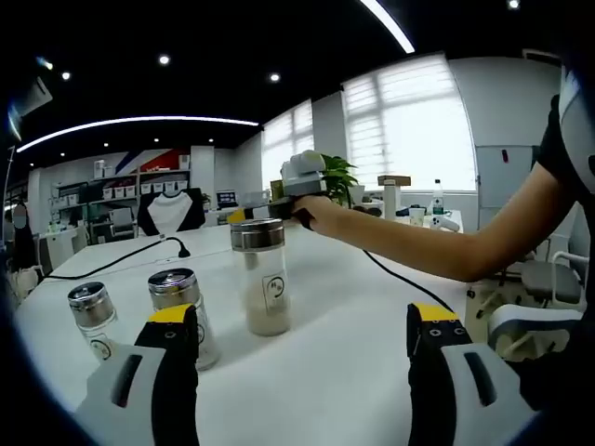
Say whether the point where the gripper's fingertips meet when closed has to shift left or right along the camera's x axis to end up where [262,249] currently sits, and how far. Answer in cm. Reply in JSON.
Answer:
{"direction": "left", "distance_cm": 3.5}

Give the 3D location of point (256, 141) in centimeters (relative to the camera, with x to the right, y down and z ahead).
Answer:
(-118.3, -197.4, 446.7)

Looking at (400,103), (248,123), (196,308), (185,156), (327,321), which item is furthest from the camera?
(185,156)

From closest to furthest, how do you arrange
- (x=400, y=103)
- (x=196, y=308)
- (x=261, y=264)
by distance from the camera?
(x=196, y=308) < (x=261, y=264) < (x=400, y=103)

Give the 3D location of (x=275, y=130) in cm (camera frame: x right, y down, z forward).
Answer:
(-60.6, -194.8, 385.0)

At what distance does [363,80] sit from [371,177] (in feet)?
4.857

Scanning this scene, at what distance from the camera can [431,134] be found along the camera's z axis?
5.736ft

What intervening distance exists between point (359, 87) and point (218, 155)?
4.260 metres

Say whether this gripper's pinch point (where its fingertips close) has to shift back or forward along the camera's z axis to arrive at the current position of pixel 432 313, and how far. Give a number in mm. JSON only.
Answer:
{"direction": "back", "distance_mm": 43}

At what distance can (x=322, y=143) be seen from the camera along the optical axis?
293.2cm

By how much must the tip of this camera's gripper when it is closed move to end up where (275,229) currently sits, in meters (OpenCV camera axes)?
(-0.024, -0.042, 0.060)

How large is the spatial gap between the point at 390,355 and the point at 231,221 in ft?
1.114

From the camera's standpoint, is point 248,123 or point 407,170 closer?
point 407,170

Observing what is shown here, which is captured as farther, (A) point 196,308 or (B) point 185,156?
(B) point 185,156

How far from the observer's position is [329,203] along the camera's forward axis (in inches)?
12.34

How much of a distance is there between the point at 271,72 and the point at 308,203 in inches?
129.27

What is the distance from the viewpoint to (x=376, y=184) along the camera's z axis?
7.907ft

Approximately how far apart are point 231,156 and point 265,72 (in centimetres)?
325.3

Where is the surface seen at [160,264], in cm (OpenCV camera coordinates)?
(-37.8, 11.3, 40.5)

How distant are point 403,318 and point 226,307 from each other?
23.4cm

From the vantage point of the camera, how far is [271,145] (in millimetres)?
3994

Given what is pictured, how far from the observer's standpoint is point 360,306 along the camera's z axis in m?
0.236

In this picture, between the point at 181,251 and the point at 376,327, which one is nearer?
the point at 376,327

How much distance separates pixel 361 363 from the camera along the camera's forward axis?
135mm

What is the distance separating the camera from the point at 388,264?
377 mm

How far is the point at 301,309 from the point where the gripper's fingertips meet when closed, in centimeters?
13.2

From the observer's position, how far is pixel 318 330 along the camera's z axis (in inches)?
7.61
